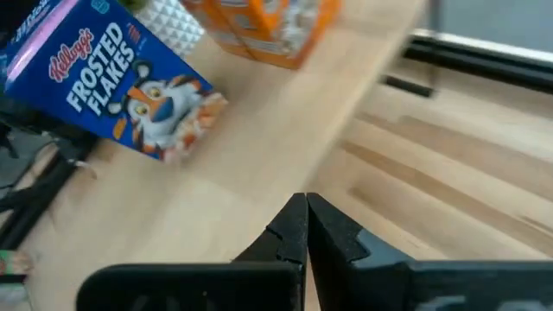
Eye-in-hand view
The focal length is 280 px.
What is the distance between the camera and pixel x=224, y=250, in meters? 0.190 m
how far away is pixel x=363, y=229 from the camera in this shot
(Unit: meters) 0.075 m
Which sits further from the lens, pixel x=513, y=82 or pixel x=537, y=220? pixel x=513, y=82
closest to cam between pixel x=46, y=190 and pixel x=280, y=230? pixel x=280, y=230
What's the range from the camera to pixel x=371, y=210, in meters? 0.301 m
